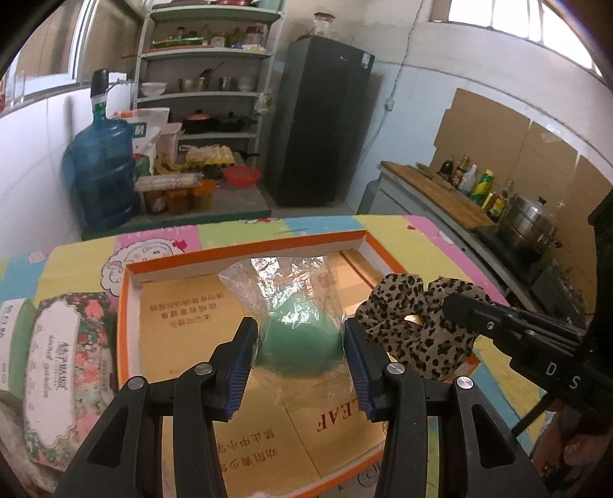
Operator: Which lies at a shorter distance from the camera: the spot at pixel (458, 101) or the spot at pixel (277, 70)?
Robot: the spot at pixel (458, 101)
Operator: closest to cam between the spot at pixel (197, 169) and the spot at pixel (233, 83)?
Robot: the spot at pixel (197, 169)
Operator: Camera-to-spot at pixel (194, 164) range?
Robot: ~109.7 centimeters
